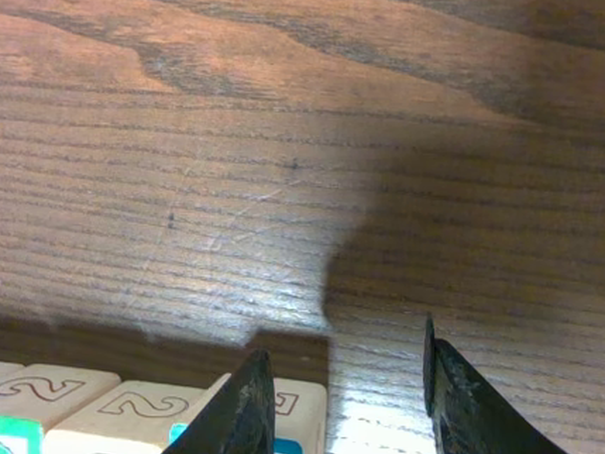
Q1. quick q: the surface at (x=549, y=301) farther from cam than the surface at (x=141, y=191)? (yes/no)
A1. No

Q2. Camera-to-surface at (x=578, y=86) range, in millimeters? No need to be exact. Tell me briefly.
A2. That's 107 mm.

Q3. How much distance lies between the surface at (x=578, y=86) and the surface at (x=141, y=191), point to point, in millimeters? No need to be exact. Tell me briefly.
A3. Best guess: 120 mm.

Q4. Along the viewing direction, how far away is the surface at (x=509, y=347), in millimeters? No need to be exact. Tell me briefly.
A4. Estimated at 114 mm.

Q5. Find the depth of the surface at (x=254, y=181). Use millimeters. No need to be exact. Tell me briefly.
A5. 127 mm or so.

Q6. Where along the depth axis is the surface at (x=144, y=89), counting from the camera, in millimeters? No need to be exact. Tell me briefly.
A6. 133 mm from the camera.

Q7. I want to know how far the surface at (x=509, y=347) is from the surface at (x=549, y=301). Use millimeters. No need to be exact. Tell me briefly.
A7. It comes to 16 mm.

